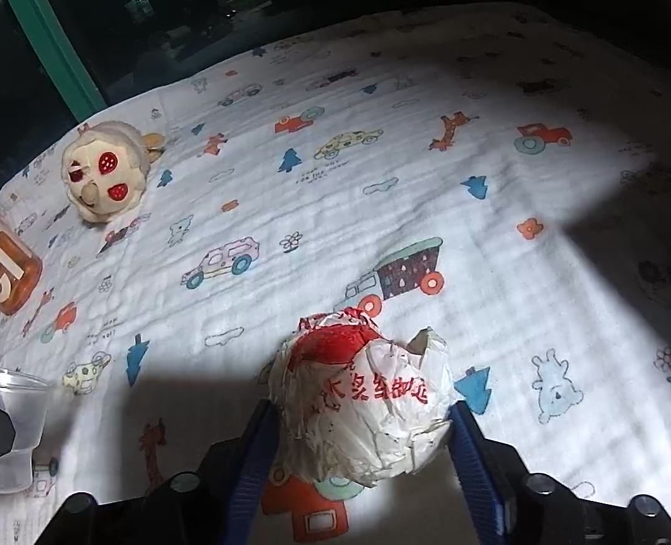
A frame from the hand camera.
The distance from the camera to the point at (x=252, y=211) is 24.4 cm.
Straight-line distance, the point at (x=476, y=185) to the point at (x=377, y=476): 16.1 cm.
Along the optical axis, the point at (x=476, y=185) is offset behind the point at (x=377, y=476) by 10.0 cm.
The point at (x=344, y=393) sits 9.4 cm from the camera.
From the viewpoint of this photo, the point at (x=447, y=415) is 10.3 cm away.
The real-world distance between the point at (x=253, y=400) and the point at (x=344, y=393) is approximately 7.6 cm.
